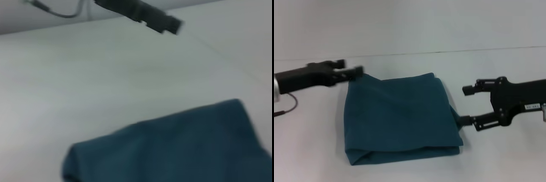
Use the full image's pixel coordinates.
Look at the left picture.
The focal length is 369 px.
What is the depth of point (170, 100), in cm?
58.9
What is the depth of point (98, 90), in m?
0.622
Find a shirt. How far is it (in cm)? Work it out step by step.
Pixel: (177, 159)
Edges: (69, 150), (266, 150)
Apparent size = 266 - 69 = 197 px
Physical size: about 25.1 cm
Distance from the camera = focal length * physical size / apparent size = 369 * 25.1 / 197 = 47.0 cm
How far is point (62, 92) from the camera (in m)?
0.621
